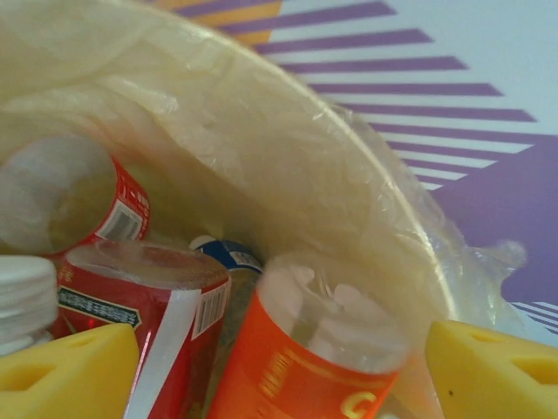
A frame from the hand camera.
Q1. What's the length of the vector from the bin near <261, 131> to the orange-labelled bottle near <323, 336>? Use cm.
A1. The distance of the bin near <261, 131> from the orange-labelled bottle near <323, 336> is about 8.3 centimetres.

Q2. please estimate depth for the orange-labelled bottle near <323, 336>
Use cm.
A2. The orange-labelled bottle near <323, 336> sits 12.5 centimetres from the camera.

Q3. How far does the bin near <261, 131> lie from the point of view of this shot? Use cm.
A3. The bin near <261, 131> appears at a camera distance of 14.0 centimetres.

